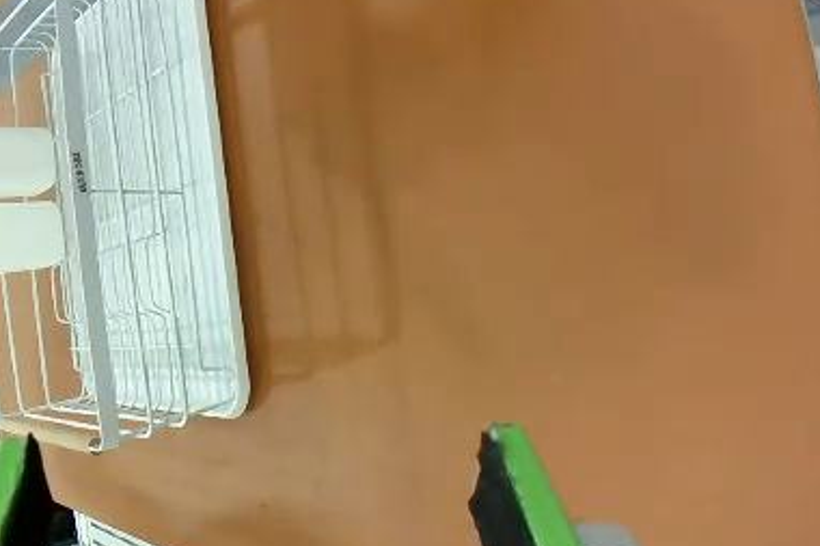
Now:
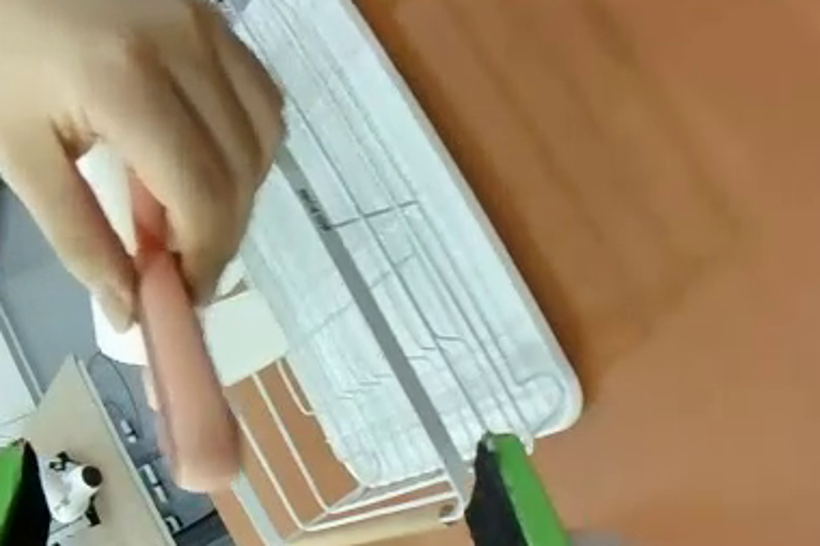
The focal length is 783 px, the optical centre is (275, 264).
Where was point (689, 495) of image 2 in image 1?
[301, 518]
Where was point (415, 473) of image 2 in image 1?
[128, 404]
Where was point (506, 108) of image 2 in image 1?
[275, 150]
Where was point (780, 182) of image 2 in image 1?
[438, 311]
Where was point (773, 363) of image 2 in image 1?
[386, 448]
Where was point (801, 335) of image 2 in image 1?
[413, 437]
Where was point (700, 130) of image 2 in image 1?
[397, 241]
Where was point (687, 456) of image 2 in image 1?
[308, 486]
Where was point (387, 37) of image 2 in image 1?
[220, 49]
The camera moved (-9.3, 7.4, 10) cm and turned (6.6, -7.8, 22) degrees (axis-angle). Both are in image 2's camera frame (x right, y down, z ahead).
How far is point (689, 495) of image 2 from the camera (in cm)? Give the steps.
Match in image 1: (301, 518)
Lens distortion: too large to triangulate
Depth by eye ≈ 45.7 cm
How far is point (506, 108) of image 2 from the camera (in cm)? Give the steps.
Match in image 1: (275, 150)
Lens distortion: too large to triangulate
Depth by eye ≈ 49.4 cm
